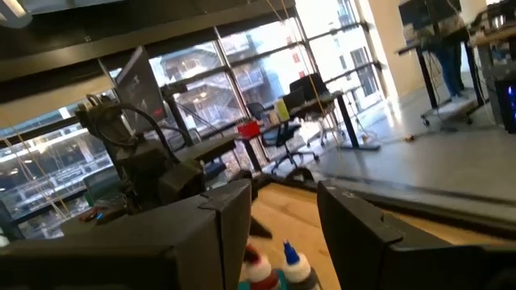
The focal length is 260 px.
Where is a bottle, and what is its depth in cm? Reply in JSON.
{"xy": [301, 278], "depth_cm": 26.6}
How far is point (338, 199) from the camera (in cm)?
8.5
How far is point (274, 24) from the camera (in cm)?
394.9
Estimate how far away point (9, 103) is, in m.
2.748
